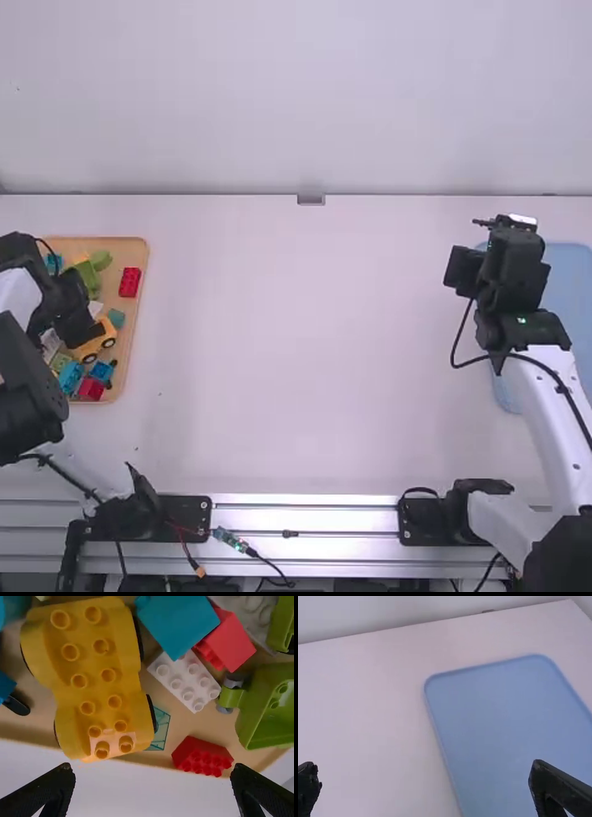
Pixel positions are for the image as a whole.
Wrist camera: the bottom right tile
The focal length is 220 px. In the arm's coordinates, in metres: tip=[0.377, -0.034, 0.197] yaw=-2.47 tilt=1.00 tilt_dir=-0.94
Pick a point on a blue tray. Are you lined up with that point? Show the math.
Blue tray: pixel (506, 724)
Where the gripper would land, going straight down: (413, 808)
Offset right in the image ≈ 0.154 m
Offset up in the image ≈ 0.124 m
Image right, in the arm's axes = (cos(yaw), sin(yaw)) = (cos(-2.47), sin(-2.47)) = (-0.783, -0.622)
Image up, in the arm's axes = (-sin(yaw), cos(yaw)) = (0.622, -0.783)
Move = offset right · image right + offset up · image up = 0.154 · (-0.783, -0.622) + 0.124 · (0.622, -0.783) = (-0.043, -0.193) m
New position = tip + move = (0.377, -0.034) + (-0.043, -0.193) = (0.334, -0.227) m
Length of the move = √((-0.043)² + (-0.193)²) = 0.198 m
Lined up (within 0.02 m)? 0.198 ≥ 0.02, so no
